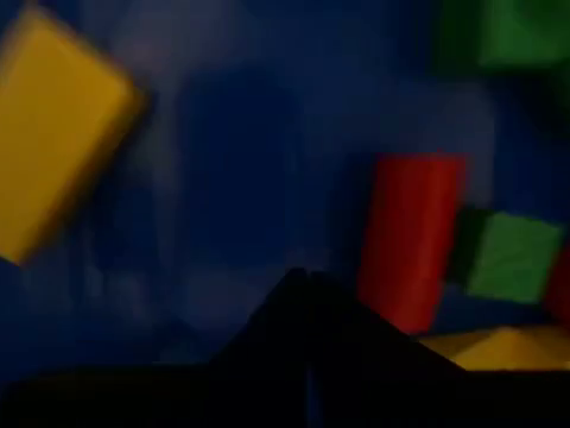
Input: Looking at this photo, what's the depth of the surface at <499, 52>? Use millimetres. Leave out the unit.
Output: 112
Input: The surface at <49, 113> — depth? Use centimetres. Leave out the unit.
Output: 9.3
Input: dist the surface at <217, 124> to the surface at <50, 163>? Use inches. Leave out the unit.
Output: 2.0
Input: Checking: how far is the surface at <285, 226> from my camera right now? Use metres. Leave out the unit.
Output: 0.140
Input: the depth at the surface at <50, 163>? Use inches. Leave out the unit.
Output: 3.8
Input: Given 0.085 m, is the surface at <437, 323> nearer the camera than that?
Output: No
